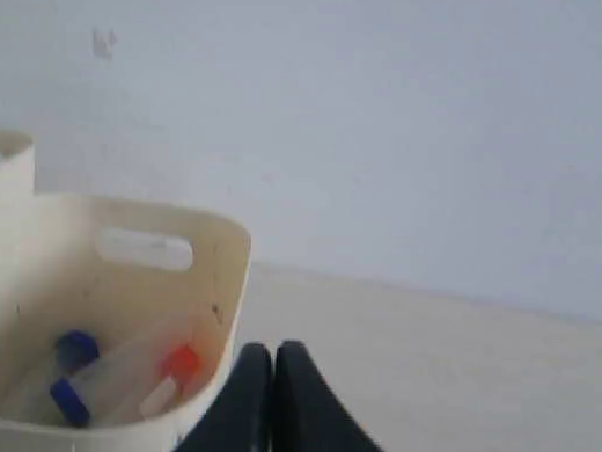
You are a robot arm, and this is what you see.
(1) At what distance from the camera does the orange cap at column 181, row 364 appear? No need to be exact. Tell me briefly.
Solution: It's roughly 48 cm from the lens.
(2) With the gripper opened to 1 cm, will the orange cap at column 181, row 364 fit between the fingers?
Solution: no
